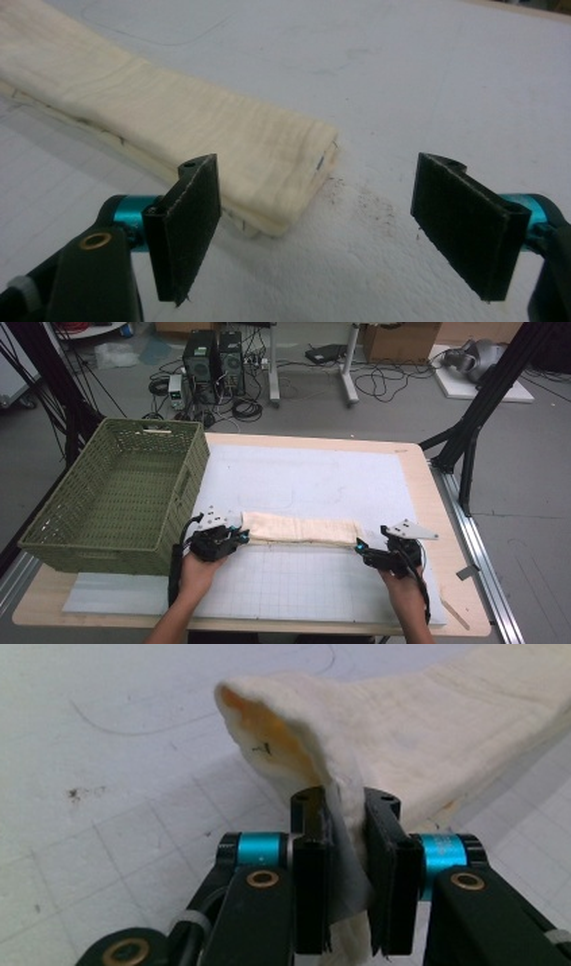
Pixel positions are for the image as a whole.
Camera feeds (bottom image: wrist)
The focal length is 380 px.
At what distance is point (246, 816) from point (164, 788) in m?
0.034

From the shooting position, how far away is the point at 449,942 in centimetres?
6.5

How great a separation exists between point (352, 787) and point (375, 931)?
3.6 cm

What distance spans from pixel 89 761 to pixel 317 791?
0.103 m

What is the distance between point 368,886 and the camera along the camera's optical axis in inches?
3.37

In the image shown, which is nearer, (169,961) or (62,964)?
(169,961)

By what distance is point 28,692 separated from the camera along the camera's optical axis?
17.5 centimetres

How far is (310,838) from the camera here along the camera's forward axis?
3.10 inches

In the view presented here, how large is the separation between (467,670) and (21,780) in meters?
0.216

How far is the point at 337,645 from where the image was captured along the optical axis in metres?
0.231

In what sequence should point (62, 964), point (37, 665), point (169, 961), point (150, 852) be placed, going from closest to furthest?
1. point (169, 961)
2. point (62, 964)
3. point (150, 852)
4. point (37, 665)

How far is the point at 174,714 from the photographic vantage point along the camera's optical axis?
17.7 cm

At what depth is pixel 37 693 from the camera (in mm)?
175

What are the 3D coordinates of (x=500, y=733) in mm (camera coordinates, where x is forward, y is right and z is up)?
(165, 98, 32)

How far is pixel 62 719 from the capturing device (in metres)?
0.167

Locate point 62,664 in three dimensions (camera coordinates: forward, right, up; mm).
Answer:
(190, -110, 70)

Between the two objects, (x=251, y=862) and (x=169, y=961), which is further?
(x=251, y=862)
